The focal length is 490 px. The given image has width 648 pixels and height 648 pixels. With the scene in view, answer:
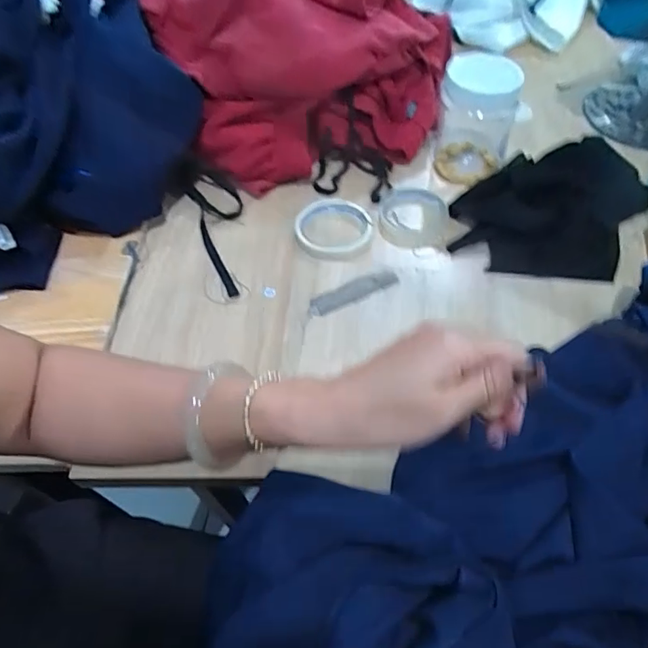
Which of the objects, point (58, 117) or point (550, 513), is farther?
point (58, 117)

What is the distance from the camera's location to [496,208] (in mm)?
613

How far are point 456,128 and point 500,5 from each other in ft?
0.964

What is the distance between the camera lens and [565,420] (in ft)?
1.197

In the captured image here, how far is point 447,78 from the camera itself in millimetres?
616

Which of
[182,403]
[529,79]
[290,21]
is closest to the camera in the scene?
[182,403]

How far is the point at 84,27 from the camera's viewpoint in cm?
65.7

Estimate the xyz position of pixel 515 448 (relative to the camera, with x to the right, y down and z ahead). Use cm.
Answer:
(15.1, 9.8, 35.8)

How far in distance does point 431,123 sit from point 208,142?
1.003ft

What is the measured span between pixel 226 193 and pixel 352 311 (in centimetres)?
27.7

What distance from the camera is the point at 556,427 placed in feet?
1.187

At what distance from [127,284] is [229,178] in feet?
0.635

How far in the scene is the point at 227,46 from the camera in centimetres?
64.9

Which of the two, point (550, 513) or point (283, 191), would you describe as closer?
point (550, 513)

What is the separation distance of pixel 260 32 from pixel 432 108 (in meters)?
0.238

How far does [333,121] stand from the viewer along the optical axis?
2.229ft

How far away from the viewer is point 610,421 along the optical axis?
1.149ft

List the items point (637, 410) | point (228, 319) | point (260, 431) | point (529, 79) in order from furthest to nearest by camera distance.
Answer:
point (529, 79) → point (228, 319) → point (637, 410) → point (260, 431)

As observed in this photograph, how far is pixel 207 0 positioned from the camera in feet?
2.244

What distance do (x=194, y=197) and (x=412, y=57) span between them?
33.7 centimetres

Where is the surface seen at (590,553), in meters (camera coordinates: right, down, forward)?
(0.182, 0.156, 0.296)

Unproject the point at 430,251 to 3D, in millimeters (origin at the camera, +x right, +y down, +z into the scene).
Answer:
(134, -85, 607)
